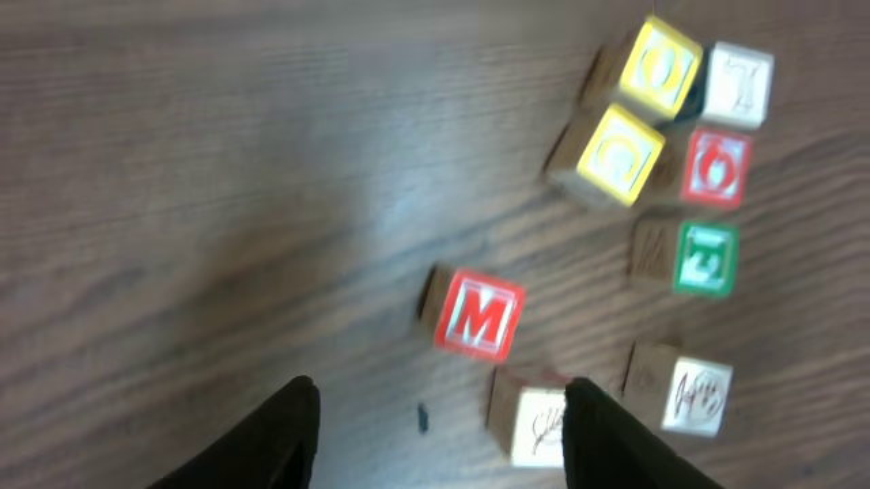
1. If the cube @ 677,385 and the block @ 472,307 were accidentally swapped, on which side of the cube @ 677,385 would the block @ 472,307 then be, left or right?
right
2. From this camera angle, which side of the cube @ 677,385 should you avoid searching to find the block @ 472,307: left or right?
right
